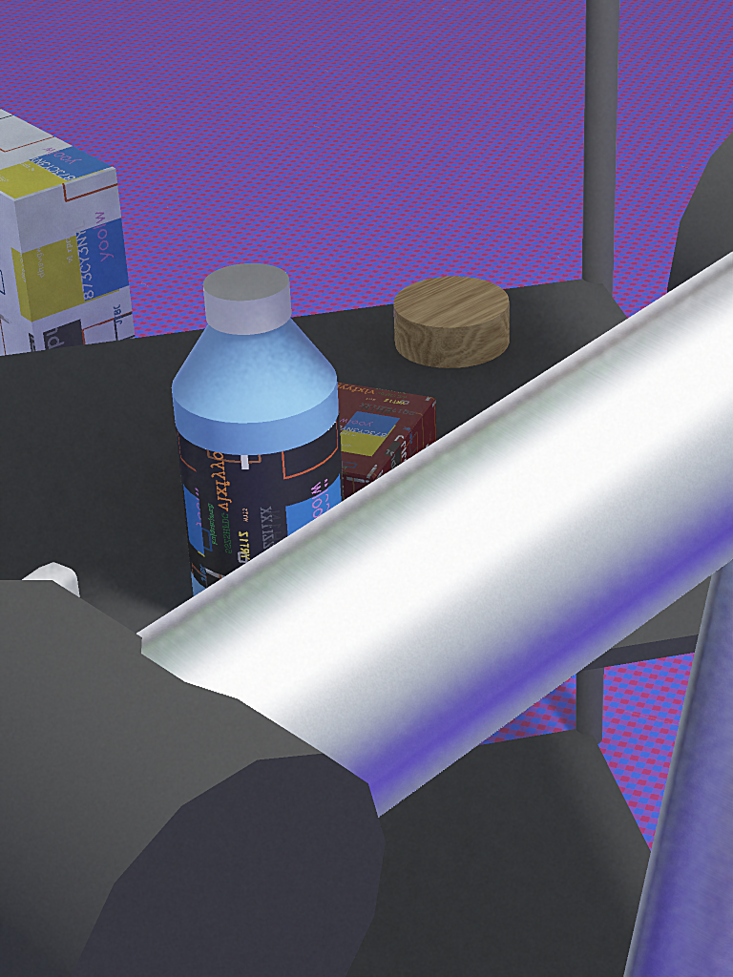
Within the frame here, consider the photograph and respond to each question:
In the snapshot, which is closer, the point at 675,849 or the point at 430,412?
the point at 675,849

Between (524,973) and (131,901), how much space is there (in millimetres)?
634

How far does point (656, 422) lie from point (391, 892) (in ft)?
2.00

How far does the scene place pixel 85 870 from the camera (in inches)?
14.64

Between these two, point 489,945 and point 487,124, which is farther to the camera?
point 487,124

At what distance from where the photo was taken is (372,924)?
1.01 m

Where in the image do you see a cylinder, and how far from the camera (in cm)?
(451, 322), 90.9 cm

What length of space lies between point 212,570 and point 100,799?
35.7cm

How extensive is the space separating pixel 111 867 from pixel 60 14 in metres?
2.03

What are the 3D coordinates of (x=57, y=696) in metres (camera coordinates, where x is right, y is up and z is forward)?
(-0.062, -0.042, 0.403)

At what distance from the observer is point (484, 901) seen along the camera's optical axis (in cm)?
101.9

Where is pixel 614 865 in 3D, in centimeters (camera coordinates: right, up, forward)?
(12.7, -19.4, 103.7)

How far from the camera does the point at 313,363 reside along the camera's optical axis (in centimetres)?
71.0

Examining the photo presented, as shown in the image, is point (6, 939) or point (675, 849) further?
point (675, 849)

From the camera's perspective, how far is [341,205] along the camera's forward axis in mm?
1791

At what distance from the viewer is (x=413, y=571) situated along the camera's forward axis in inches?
17.08

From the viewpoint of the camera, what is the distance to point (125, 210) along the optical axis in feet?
5.91

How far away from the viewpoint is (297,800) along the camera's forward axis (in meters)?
0.40
